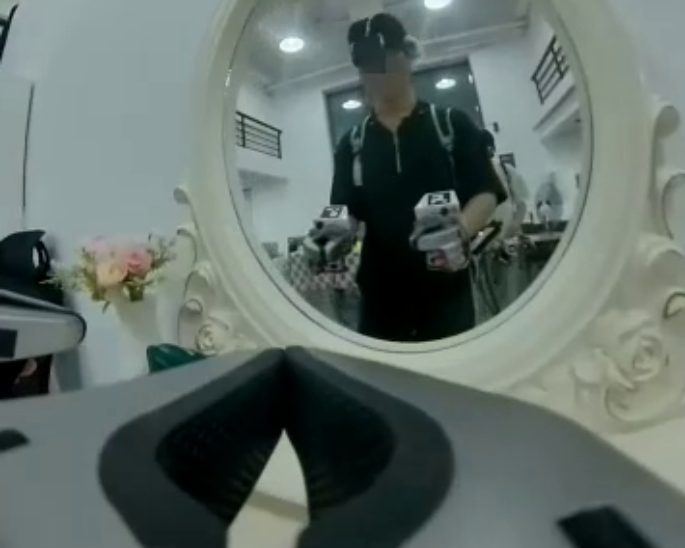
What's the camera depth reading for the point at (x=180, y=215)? 40.4 centimetres
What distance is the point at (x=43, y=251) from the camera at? 65.2 centimetres
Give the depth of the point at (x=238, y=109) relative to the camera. 36.8 centimetres
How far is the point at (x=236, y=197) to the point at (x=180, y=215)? 10.7 centimetres
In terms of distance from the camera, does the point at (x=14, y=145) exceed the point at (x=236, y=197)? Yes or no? yes
